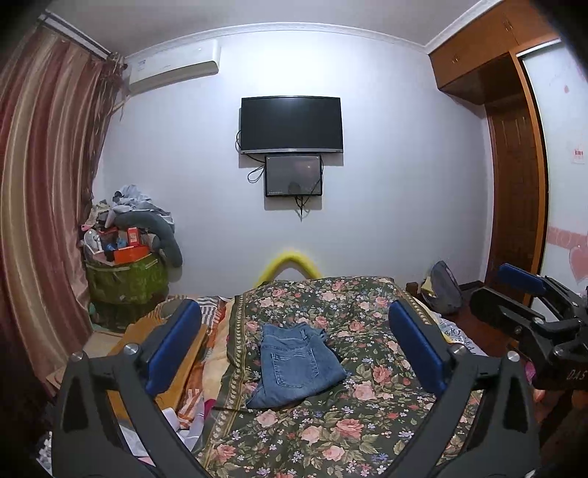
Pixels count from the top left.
Tell me the distance from the viewpoint to pixel [240, 243]. Measure in feet. Leave out the unit.

5.4

Where in the image do you see the pants, and how far from the camera (in feet)? If it isn't there, say "skip".

[298, 366], 1.7 feet

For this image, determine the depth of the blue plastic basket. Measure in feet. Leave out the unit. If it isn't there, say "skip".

skip

